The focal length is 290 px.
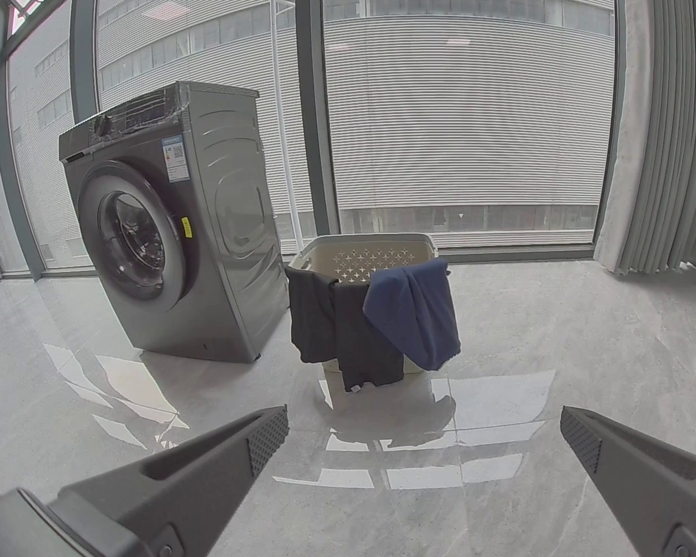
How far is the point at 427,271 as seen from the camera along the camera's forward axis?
0.65 meters

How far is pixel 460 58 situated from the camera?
1.03 meters

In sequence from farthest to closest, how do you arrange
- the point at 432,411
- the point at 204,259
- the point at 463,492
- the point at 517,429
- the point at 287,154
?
the point at 287,154
the point at 204,259
the point at 432,411
the point at 517,429
the point at 463,492

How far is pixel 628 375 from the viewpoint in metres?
0.60

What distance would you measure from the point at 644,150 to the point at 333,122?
1411 millimetres

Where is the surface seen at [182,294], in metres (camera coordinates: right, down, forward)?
(-0.498, 0.050, 0.859)

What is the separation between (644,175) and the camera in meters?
0.81

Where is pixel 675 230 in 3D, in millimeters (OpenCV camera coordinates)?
(1561, -220, 857)

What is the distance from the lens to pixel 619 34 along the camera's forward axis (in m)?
0.73

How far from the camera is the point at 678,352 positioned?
0.59 m

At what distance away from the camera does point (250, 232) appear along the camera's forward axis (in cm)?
95.0

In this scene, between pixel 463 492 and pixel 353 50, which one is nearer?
pixel 463 492

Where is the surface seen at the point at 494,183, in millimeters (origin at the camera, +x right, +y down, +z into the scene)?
(701, -468, 1272)

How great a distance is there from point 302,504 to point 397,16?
1.70 m

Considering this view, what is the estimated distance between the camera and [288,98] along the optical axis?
4.049 feet

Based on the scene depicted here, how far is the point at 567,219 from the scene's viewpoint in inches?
50.05

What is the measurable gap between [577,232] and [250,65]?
74.65 inches

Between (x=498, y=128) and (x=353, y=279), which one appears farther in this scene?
(x=498, y=128)

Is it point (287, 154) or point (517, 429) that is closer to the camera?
point (517, 429)

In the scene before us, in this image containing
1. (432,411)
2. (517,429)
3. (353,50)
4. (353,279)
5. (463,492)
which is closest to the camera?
(463,492)

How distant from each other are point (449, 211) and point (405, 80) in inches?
26.08

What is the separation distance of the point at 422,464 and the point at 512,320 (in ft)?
2.06

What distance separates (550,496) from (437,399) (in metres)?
0.37
